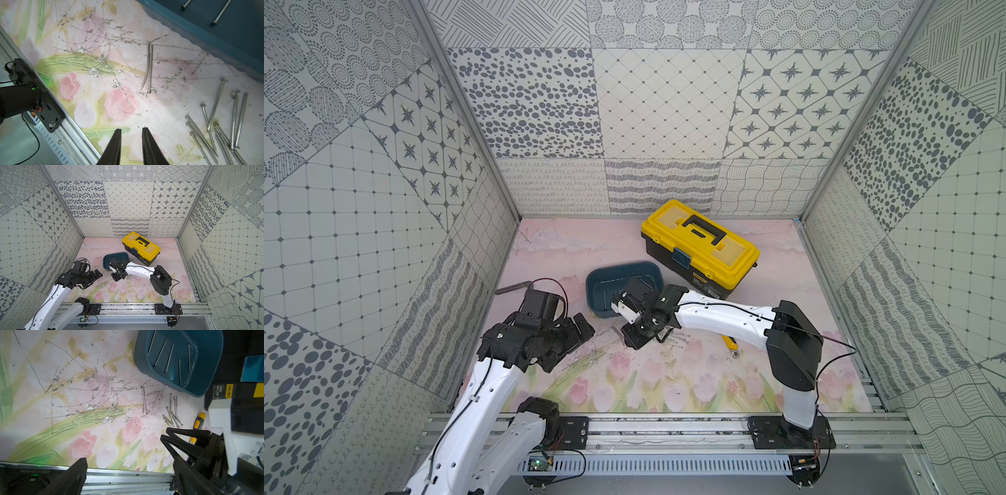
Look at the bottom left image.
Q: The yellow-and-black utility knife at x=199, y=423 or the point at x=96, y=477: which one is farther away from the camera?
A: Farther: the yellow-and-black utility knife at x=199, y=423
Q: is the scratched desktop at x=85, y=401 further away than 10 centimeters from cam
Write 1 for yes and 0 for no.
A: 1
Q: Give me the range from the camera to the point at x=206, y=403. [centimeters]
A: It's 39.8 centimeters away.
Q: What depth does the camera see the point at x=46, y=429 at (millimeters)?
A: That's 177 millimeters.
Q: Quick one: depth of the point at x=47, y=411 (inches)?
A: It's 6.7 inches away.
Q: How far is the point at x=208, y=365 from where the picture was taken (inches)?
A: Looks like 10.9 inches.
